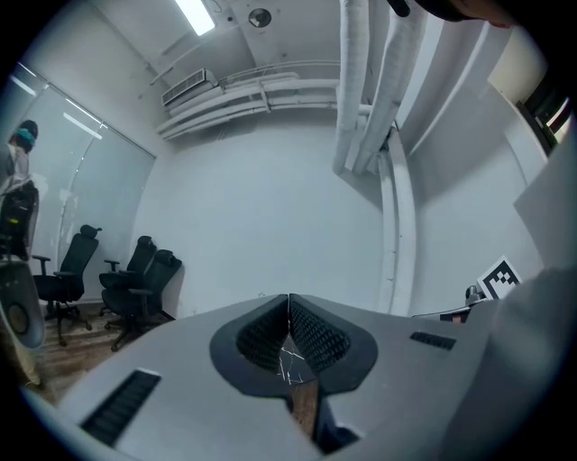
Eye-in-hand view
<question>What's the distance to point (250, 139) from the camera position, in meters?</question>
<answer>Estimated at 1.732 m.</answer>
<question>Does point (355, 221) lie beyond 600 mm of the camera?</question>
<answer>Yep</answer>
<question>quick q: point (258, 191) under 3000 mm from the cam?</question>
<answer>Yep</answer>
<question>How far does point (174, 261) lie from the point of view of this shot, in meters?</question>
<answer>About 1.433 m.</answer>
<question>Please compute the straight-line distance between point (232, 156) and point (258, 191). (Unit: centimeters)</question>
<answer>That's roughly 79.2 cm.</answer>
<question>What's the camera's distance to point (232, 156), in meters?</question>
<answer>Roughly 1.718 m.</answer>
